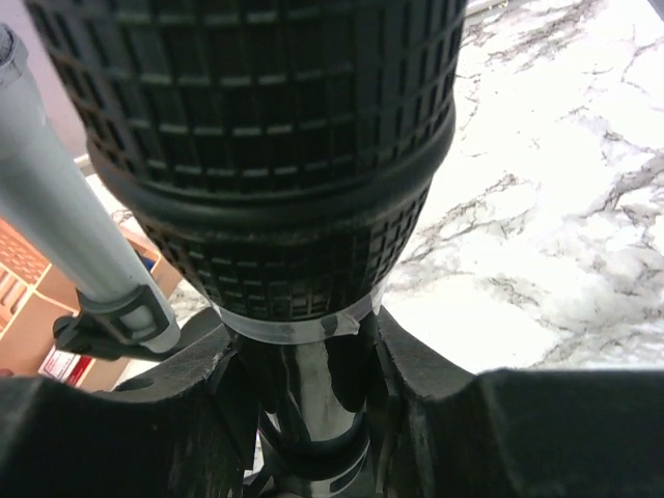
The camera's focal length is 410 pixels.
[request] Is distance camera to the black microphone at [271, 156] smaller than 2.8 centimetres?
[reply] No
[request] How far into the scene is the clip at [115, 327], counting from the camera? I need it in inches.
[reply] Looks like 8.8 inches.
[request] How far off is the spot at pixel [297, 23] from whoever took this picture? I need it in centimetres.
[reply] Estimated at 3.9 centimetres.
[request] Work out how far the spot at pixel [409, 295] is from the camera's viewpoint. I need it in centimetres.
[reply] The spot at pixel [409, 295] sits about 35.4 centimetres away.
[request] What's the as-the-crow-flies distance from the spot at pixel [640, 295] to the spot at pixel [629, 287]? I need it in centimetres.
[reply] Roughly 0.9 centimetres in a straight line.
